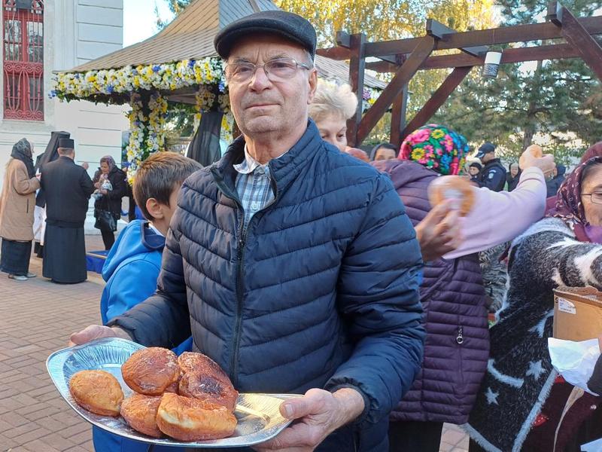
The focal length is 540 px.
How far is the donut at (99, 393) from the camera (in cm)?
128.9
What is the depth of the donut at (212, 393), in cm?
131.4
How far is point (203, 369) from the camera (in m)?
1.374
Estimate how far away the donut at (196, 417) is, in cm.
119.6
